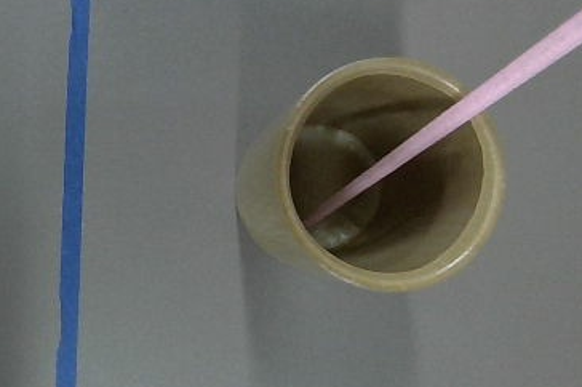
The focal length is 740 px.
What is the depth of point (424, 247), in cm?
27.6
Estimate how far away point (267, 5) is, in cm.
38.9
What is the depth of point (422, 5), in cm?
39.2
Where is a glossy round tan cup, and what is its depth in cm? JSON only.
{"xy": [422, 223], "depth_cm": 30.1}
